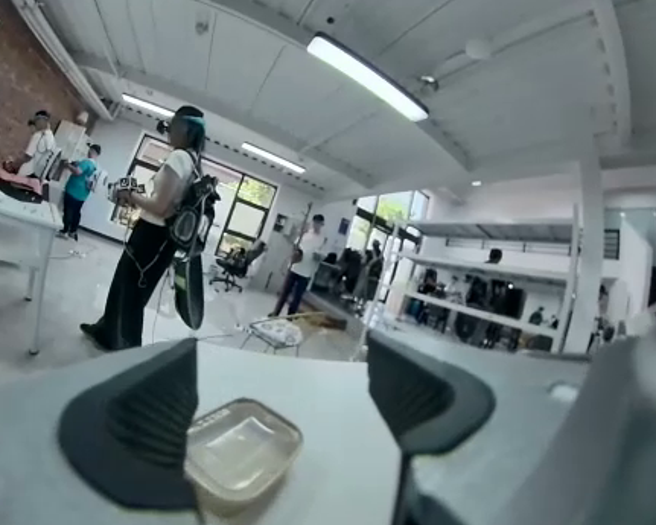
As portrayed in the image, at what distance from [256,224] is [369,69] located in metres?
3.672

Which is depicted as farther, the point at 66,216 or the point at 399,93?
the point at 66,216

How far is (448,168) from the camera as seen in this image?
302.0cm

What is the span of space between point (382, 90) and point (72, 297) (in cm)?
324.3

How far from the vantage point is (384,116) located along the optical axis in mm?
2429

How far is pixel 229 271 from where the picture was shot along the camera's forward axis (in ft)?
12.297

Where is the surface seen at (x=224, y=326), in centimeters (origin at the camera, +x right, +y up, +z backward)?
(-114.4, -76.2, -243.5)

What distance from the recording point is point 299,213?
4.928 metres

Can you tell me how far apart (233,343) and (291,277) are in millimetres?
1242

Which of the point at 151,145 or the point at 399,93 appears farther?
the point at 151,145

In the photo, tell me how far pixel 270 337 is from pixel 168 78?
361.5 cm

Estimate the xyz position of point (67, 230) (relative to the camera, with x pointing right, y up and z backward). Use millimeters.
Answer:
(-3982, 339, -2157)

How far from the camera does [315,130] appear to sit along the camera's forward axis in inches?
119.82

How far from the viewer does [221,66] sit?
1874 mm

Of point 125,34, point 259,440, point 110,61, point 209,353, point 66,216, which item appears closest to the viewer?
point 259,440

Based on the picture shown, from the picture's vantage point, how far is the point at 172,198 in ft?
3.009

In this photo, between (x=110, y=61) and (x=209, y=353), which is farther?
(x=110, y=61)

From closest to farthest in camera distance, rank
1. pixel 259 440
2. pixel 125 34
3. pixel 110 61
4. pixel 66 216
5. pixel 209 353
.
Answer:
pixel 259 440 → pixel 209 353 → pixel 125 34 → pixel 110 61 → pixel 66 216

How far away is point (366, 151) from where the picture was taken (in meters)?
3.383

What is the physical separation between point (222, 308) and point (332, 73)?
314.0cm

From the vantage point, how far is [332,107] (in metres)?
2.453

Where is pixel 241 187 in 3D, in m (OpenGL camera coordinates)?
(-1.731, 1.507, -4.250)

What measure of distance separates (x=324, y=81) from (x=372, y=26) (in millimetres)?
854
